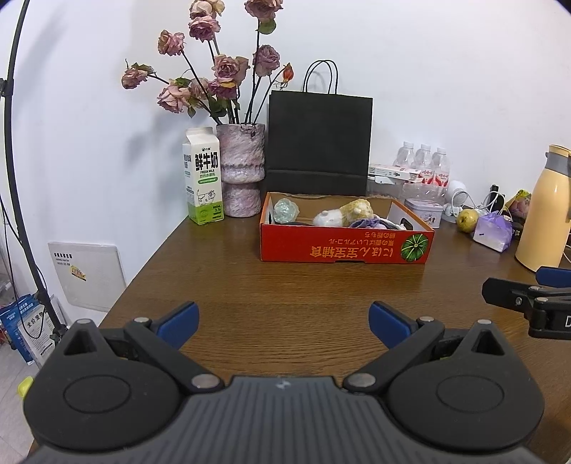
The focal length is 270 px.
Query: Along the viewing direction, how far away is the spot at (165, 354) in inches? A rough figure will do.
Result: I'd estimate 3 inches.
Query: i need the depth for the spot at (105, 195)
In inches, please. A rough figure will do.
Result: It's roughly 30 inches from the lens.
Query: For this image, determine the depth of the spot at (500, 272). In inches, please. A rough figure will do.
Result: It's about 17 inches away.
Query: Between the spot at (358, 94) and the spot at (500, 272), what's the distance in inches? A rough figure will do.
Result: ~23 inches
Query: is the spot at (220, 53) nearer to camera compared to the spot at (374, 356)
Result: no
